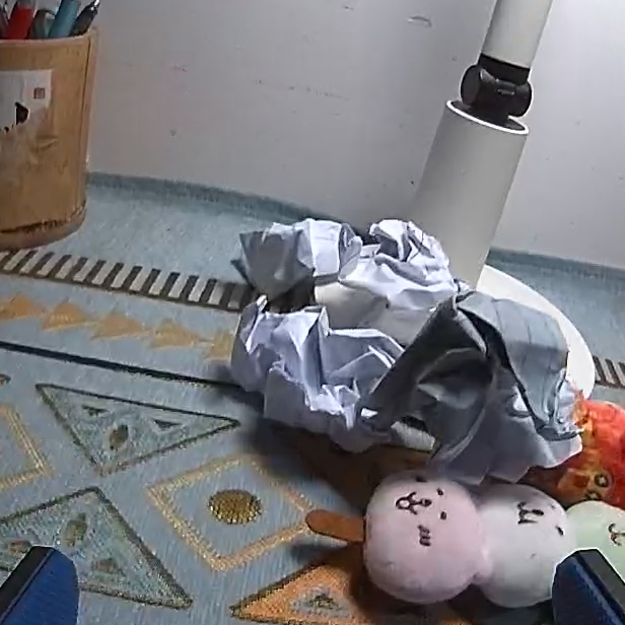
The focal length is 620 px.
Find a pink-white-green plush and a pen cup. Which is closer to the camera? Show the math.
Pink-white-green plush: at (426, 538), depth ~ 18.6 cm
Pen cup: at (9, 102), depth ~ 26.6 cm
Compare the depths: 18.6 < 26.6
Closer: pink-white-green plush
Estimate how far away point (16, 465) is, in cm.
21.0
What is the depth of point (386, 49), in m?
0.332
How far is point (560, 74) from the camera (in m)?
0.329
